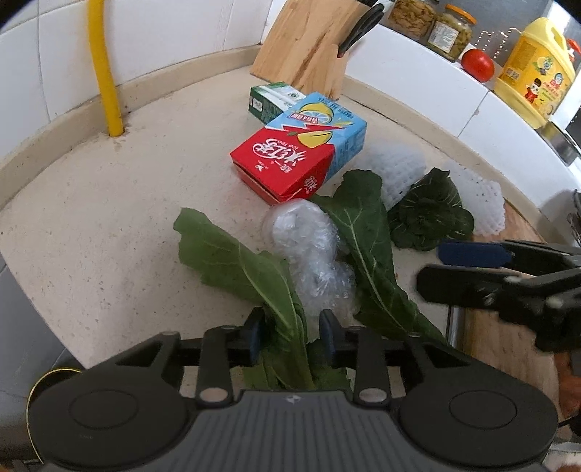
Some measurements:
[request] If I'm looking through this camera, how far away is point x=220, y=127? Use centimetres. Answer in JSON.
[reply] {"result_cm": 29.1}
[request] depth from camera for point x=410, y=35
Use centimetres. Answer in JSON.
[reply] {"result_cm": 34.7}
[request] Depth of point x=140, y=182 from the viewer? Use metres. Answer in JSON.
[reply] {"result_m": 0.215}
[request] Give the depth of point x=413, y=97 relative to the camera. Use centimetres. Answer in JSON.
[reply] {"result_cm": 41.4}
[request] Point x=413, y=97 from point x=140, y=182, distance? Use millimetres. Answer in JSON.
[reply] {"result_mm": 478}
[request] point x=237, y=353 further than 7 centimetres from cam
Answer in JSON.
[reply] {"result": true}
